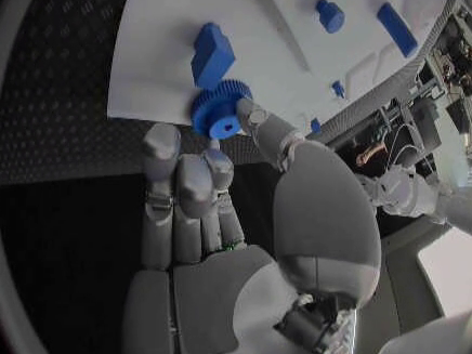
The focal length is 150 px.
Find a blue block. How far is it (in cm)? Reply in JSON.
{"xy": [213, 55], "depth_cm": 5.9}
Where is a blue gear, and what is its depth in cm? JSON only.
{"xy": [213, 112], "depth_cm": 11.7}
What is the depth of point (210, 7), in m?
0.059
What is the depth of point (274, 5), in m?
0.066
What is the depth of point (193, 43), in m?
0.074
